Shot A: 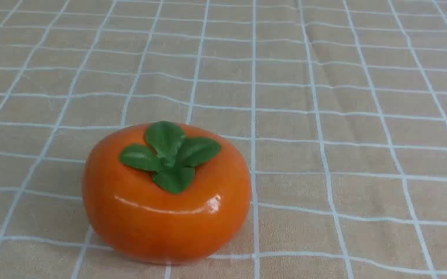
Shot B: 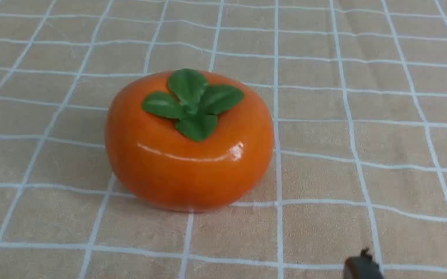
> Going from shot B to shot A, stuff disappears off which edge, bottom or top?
bottom
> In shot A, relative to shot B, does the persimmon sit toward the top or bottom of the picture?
bottom
